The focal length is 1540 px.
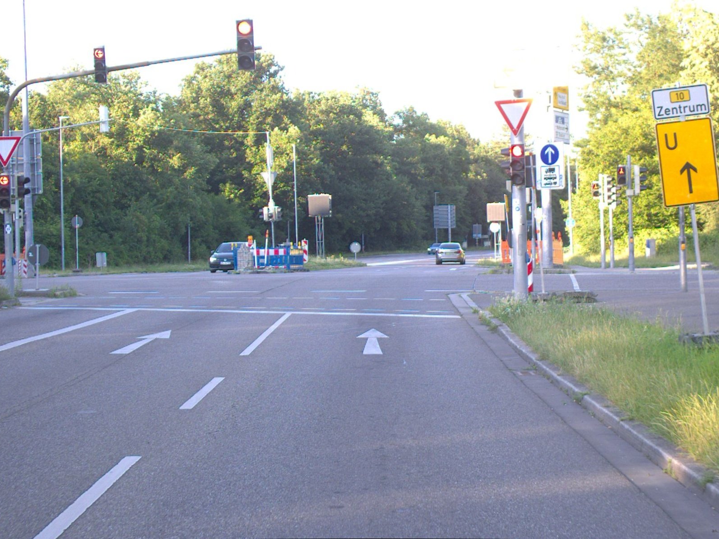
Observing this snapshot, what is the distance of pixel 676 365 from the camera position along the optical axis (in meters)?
14.1

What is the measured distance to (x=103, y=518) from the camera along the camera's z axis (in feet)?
27.3

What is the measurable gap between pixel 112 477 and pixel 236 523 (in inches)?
73.2

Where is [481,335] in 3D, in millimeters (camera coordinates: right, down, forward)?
(1810, 973, 22791)

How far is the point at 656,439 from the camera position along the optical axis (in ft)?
36.2

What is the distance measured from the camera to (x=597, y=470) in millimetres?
10044

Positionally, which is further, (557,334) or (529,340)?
(529,340)

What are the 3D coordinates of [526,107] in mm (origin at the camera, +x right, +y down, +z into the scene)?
(3266, -3148, 30016)

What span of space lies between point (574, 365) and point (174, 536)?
31.1ft

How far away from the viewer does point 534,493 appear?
915cm

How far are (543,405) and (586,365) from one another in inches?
88.7

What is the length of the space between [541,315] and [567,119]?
34.8 m

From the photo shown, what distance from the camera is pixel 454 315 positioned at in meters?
27.8

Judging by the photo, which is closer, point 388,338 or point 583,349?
point 583,349

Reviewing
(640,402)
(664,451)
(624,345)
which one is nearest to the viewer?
(664,451)

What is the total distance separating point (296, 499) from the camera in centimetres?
892

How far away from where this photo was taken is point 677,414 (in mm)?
10749

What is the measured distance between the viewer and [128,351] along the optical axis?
19.9 meters

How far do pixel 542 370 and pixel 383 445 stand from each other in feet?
22.0

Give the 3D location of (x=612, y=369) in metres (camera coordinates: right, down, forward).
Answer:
(2.30, 0.90, 13.99)

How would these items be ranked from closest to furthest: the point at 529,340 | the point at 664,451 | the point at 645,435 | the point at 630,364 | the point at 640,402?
the point at 664,451 → the point at 645,435 → the point at 640,402 → the point at 630,364 → the point at 529,340

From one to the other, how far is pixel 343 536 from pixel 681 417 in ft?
11.8

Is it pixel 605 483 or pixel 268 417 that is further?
pixel 268 417
